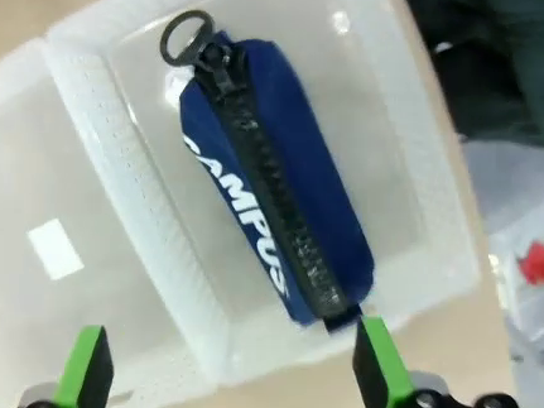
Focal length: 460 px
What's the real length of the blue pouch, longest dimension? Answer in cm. I make the blue pouch about 23.4cm.
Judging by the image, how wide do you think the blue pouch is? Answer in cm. roughly 8.5cm
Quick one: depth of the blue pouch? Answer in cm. It's roughly 26.7cm from the lens.
